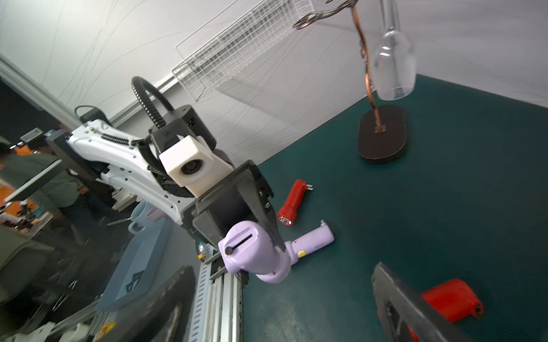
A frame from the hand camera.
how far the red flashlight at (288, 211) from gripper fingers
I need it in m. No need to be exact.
~0.40 metres.
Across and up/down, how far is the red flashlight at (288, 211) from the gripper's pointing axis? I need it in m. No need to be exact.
0.02 metres right and 0.23 metres down.
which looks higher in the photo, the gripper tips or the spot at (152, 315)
The gripper tips.
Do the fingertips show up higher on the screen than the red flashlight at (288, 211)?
No.
